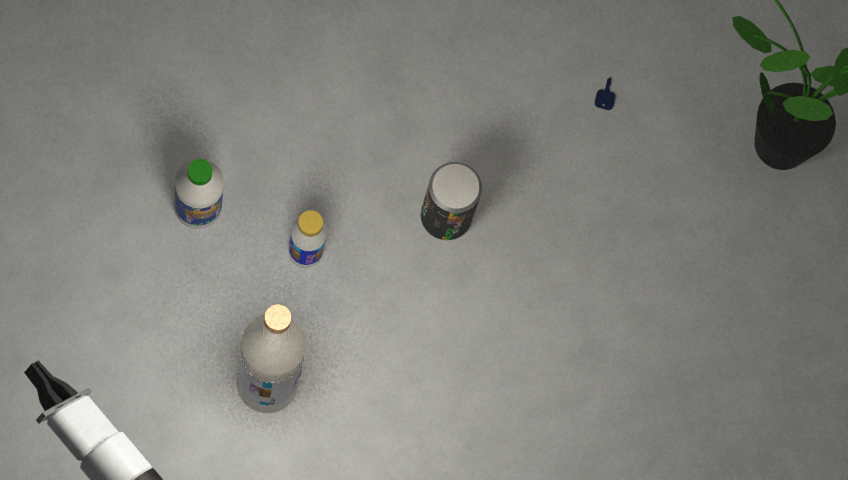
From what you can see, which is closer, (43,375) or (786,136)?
(43,375)

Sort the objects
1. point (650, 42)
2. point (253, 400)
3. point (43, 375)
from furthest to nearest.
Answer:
point (650, 42) → point (253, 400) → point (43, 375)

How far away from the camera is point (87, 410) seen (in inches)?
128.50

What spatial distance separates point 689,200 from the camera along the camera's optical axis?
3.704 metres

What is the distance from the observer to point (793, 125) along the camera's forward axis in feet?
11.973

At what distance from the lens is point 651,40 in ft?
12.354

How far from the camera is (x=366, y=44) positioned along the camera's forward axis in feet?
12.229

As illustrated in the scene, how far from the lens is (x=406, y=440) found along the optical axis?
11.728 ft

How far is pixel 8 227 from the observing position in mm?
3610

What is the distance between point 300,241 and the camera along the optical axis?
354.2 cm

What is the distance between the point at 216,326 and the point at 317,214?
20.3cm

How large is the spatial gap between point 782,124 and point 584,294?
330 millimetres

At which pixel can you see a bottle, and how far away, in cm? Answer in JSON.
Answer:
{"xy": [198, 193], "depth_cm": 352.6}

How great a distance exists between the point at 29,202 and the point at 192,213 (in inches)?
8.45

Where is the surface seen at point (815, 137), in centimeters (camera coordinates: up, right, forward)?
(13.0, 49.5, 364.7)

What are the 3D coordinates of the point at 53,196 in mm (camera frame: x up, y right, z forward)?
(55, -466, 3627)

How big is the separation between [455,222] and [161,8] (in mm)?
486

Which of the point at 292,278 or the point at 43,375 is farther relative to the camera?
the point at 292,278
